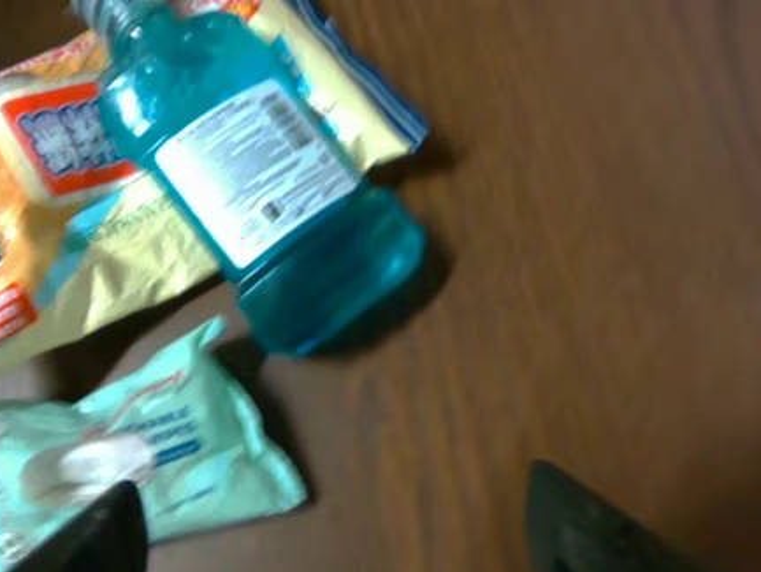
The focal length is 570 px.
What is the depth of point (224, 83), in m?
0.220
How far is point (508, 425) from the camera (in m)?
0.230
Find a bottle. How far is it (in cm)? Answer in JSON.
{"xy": [315, 240], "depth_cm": 21.5}
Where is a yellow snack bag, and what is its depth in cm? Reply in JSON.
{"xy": [53, 245], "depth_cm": 21.4}
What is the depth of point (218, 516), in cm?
20.7
